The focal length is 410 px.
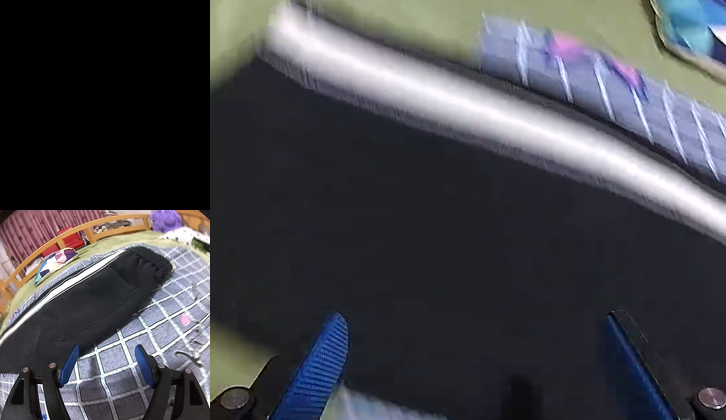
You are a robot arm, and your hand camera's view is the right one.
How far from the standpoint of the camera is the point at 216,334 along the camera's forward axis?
0.136 m

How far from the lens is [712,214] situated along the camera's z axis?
0.281 metres

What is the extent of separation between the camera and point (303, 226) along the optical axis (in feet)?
0.575

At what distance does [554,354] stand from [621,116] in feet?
0.790

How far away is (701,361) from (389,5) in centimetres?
38.7

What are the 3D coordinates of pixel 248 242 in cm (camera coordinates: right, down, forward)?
(-9.9, 1.4, 16.3)

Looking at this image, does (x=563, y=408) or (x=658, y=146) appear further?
(x=658, y=146)

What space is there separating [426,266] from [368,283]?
2.8cm

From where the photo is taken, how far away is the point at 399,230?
0.621 feet

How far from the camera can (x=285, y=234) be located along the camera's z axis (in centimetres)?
17.0

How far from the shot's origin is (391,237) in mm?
186

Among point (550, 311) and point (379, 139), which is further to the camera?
point (379, 139)

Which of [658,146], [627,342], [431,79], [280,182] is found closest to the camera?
[627,342]

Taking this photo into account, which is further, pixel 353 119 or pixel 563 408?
pixel 353 119

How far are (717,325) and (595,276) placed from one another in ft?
0.316

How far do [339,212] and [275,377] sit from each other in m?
0.116

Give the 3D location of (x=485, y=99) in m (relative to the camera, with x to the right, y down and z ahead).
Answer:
(0.012, -0.077, 0.275)

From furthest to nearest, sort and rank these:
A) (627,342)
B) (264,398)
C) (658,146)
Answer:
1. (658,146)
2. (627,342)
3. (264,398)

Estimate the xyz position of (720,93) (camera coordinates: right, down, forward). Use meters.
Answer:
(0.390, -0.180, 0.522)

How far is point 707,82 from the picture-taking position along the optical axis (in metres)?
0.531

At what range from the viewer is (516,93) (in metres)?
0.292

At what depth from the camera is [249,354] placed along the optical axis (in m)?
0.137

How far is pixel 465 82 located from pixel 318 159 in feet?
0.421
